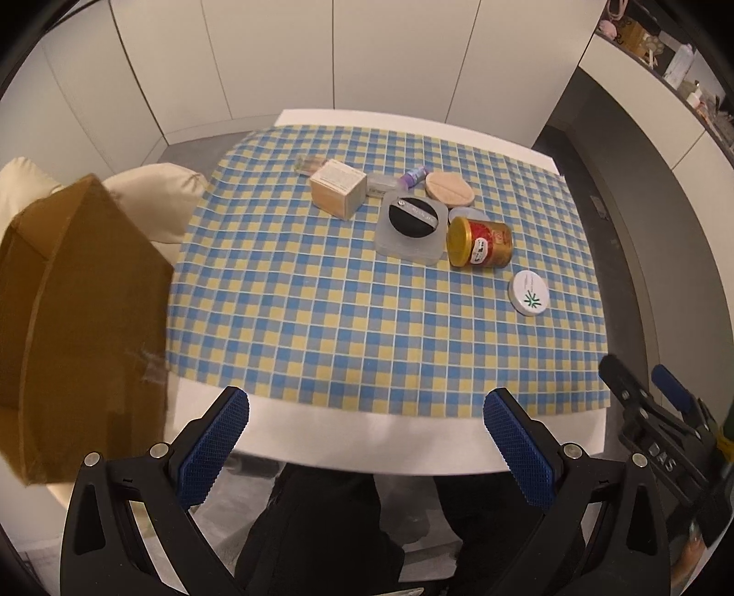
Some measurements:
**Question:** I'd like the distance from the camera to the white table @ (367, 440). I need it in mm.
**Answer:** The camera is 254 mm from the white table @ (367, 440).

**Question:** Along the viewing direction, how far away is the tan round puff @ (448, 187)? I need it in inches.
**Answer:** It's roughly 13.5 in from the lens.

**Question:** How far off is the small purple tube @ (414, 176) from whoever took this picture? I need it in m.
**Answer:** The camera is 0.345 m from the small purple tube @ (414, 176).

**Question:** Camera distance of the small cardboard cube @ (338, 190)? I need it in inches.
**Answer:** The small cardboard cube @ (338, 190) sits about 11.3 in away.

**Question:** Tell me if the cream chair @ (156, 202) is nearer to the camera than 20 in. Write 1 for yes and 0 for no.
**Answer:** 1

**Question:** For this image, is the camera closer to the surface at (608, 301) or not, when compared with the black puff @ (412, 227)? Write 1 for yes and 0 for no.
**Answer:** 0

